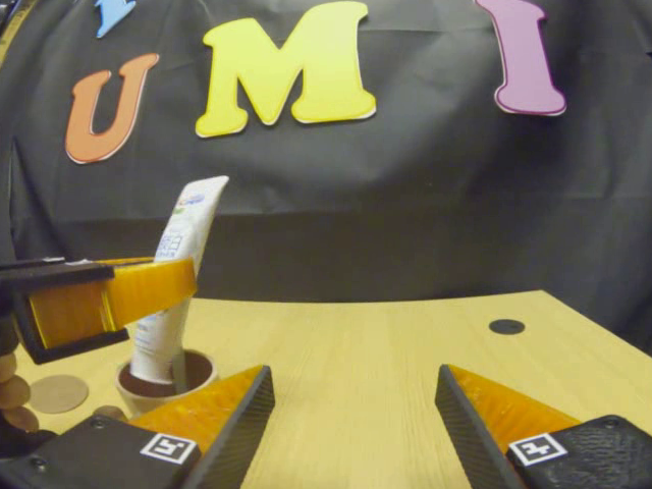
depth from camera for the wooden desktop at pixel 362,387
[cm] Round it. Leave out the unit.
31

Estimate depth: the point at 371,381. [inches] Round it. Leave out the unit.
13

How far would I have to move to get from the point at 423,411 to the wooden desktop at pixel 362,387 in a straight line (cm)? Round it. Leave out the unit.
7

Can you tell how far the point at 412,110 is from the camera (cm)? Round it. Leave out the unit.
51

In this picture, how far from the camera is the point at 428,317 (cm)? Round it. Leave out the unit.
47

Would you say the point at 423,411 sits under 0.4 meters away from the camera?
Yes

